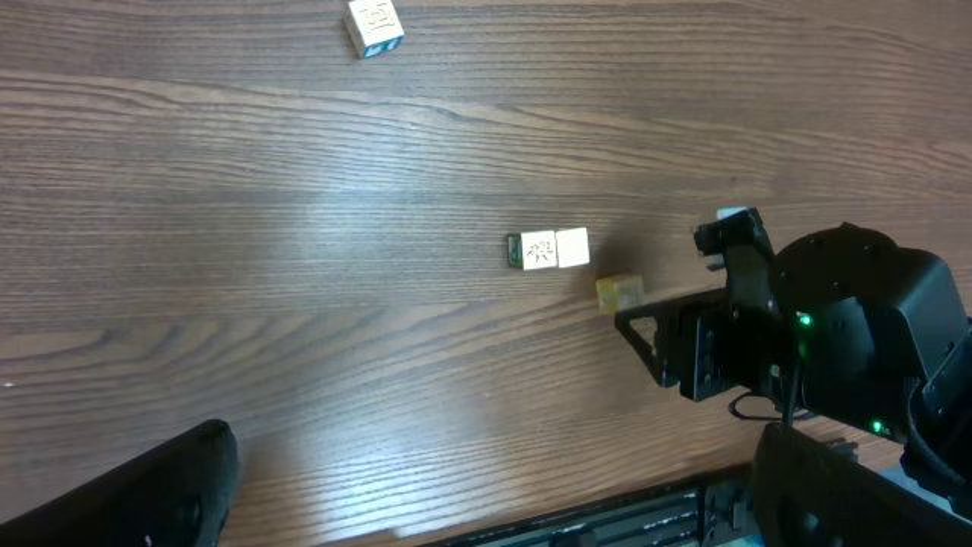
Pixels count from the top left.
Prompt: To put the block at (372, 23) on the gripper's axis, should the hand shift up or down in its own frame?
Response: up

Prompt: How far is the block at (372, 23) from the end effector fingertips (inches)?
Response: 12.8 inches

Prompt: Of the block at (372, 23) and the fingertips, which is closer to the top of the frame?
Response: the block at (372, 23)

